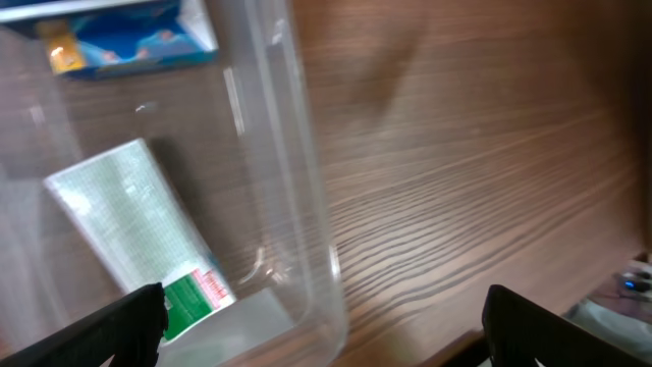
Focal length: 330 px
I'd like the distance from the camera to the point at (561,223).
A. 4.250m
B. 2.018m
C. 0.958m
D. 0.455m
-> D
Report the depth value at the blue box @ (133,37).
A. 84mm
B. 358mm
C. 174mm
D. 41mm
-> C
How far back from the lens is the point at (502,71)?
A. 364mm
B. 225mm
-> A
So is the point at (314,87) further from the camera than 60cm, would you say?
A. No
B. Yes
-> A
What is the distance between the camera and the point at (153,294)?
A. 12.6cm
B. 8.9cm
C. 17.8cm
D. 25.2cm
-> B
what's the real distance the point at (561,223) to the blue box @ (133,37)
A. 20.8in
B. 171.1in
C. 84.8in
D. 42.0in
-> A
